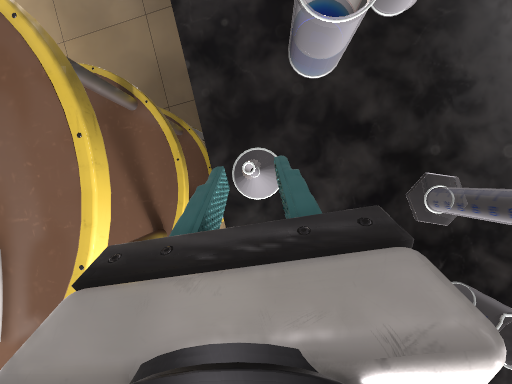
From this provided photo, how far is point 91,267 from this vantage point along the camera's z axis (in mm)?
72

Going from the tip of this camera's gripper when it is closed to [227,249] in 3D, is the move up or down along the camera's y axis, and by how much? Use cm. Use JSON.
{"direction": "down", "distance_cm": 3.7}

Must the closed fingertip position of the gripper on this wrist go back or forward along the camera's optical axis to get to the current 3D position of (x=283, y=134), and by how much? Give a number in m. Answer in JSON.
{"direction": "forward", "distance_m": 0.085}

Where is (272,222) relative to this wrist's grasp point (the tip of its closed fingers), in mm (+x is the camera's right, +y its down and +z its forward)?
(11, 29, -109)

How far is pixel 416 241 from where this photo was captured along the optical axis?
0.263 metres

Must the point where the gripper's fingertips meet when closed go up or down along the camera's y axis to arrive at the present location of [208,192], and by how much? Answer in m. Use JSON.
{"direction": "down", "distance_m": 0.018}

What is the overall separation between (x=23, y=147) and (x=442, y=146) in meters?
0.500

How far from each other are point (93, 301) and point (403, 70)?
0.362m

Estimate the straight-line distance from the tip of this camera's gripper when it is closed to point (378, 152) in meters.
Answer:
0.188

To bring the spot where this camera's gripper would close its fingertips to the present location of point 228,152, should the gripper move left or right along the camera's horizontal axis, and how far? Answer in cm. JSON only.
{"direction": "left", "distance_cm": 3.4}

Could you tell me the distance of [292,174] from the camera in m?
0.136

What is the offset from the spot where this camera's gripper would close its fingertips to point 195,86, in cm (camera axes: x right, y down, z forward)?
(-8.0, -13.1, 9.1)

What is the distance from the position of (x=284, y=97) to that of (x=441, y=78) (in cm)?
20.0

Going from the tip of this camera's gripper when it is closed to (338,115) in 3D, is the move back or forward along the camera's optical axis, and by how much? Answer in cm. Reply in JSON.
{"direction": "forward", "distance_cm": 7.8}

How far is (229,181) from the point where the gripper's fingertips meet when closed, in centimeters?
9.9

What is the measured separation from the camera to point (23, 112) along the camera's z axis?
0.703 feet

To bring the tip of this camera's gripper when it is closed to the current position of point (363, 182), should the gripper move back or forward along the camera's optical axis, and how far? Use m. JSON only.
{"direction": "forward", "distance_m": 0.080}

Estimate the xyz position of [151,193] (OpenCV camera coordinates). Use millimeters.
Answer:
(-236, 3, 443)

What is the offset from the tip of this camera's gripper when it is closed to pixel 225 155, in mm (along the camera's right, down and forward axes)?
(-38, -34, 92)

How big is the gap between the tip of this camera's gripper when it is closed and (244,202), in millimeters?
100
